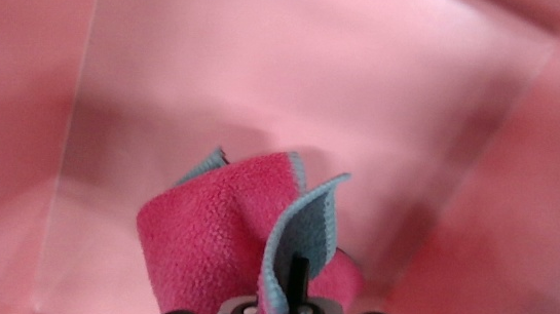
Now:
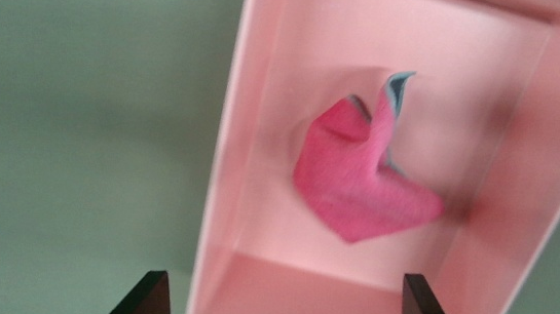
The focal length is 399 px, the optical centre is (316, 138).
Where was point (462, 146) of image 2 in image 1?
[400, 200]
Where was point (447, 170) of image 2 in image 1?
[373, 232]
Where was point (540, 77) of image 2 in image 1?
[532, 116]
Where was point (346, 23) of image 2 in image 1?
out of view
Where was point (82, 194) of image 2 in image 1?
out of view
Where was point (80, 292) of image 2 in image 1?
out of view
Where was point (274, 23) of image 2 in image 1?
out of view
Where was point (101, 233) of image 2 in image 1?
out of view
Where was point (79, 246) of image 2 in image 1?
out of view
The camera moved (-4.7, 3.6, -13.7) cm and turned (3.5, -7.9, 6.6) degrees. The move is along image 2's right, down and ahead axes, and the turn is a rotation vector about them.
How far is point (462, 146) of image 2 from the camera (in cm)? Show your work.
Same point in image 1: (400, 200)
Lens distortion: small
With the camera's turn undone = (400, 200) rotated by (-3.5, 7.9, -6.6) degrees = (469, 214)
Parallax in y = 214 - 146 = 68 px
Pixels from centre = 214 - 138 = 76 px
Depth = (focal length * move down - pixels from centre * move ahead) / parallax = (399 * 3.6 - 76 * (-13.7)) / 68 = (1436.4 - (-1041.2)) / 68 = 2477.6 / 68 = 36.4 cm
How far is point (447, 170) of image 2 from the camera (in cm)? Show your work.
Same point in image 1: (373, 232)
Lens distortion: small
With the camera's turn undone = (373, 232) rotated by (-3.5, 7.9, -6.6) degrees = (445, 251)
Parallax in y = 251 - 170 = 81 px
Pixels from centre = 251 - 138 = 113 px
Depth = (focal length * move down - pixels from centre * move ahead) / parallax = (399 * 3.6 - 113 * (-13.7)) / 81 = (1436.4 - (-1548.1)) / 81 = 2984.5 / 81 = 36.8 cm
